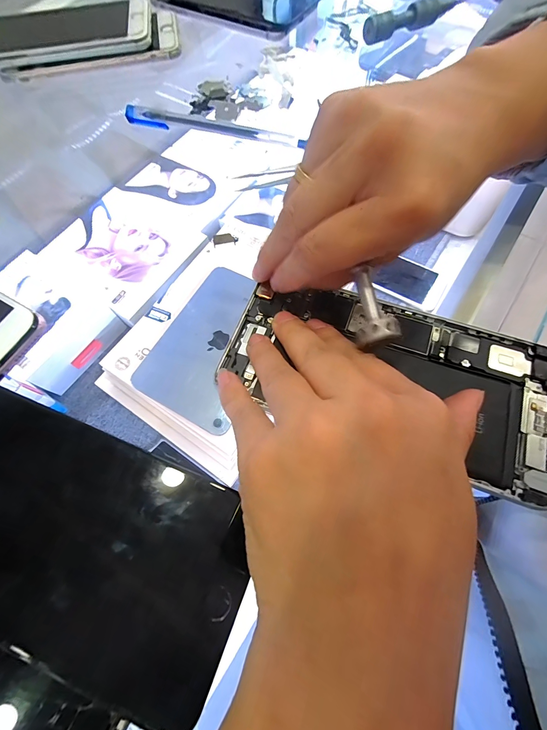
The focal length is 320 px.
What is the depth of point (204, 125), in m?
0.230
